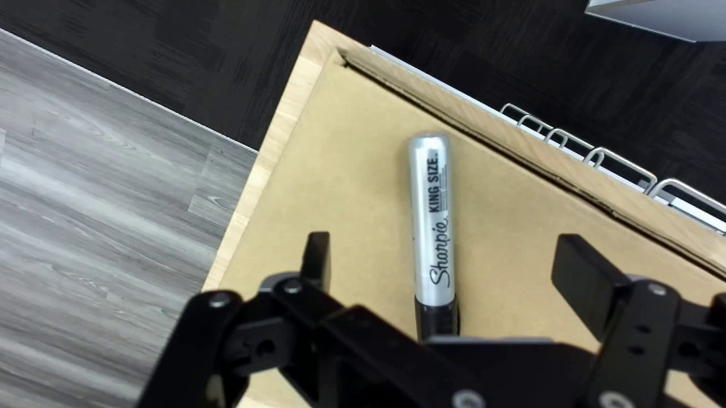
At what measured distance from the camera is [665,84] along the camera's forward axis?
112.8cm

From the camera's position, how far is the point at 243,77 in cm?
114.0

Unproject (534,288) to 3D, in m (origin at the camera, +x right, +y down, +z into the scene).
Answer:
(0.098, 0.048, 0.241)

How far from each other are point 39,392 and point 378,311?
1.893 m

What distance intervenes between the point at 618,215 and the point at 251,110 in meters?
1.083

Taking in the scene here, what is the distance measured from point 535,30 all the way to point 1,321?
193.9 centimetres

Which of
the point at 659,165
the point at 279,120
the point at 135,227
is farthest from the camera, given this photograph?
the point at 135,227

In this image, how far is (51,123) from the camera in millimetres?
1198

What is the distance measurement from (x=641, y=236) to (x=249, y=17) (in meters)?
1.093

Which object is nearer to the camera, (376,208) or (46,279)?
(376,208)

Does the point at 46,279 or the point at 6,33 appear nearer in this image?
the point at 6,33

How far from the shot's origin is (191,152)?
121.8cm

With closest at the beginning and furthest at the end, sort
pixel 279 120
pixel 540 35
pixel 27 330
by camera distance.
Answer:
pixel 279 120
pixel 540 35
pixel 27 330

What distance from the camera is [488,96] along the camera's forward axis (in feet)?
3.765

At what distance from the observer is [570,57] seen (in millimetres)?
1108

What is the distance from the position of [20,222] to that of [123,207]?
1.123ft

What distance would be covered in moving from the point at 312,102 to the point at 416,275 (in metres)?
0.106

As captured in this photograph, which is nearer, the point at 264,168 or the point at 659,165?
the point at 264,168

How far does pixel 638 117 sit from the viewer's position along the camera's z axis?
116.0 centimetres

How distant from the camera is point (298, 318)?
103 mm

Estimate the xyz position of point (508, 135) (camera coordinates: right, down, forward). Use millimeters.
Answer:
(102, -49, 296)

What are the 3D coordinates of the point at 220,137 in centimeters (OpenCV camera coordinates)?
(-41.7, -19.5, 120.0)

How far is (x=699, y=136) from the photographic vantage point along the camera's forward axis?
3.857ft
